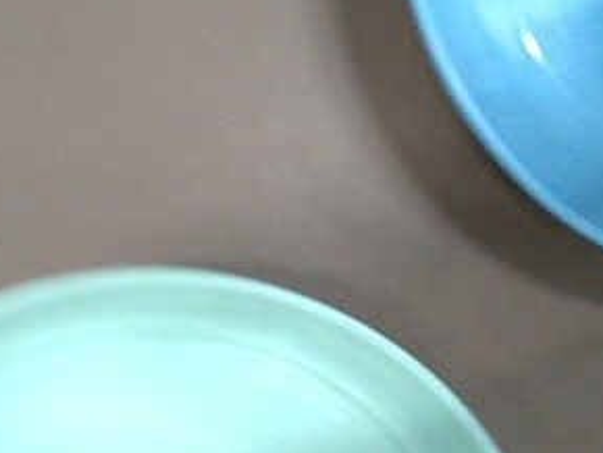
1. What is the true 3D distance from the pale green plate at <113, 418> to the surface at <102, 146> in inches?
2.8 inches
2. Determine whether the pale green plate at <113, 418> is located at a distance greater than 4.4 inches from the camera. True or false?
true
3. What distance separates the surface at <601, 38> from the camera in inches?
9.4 inches
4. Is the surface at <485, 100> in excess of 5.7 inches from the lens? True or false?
true
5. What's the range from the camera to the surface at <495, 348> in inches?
9.0 inches
